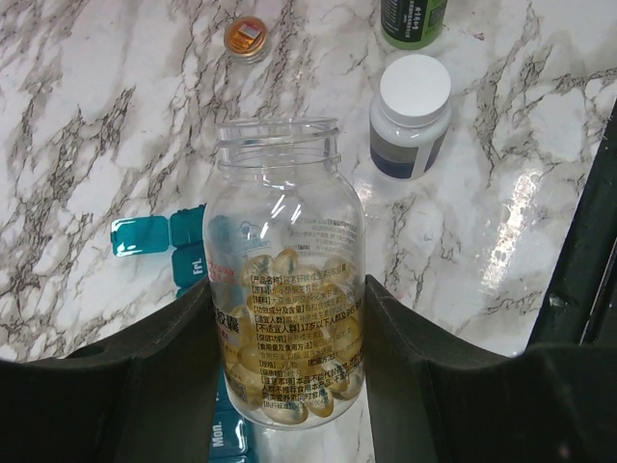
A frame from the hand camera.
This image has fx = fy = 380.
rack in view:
false
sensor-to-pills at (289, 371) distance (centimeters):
11.0
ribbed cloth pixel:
ribbed cloth not found
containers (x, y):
(153, 233)
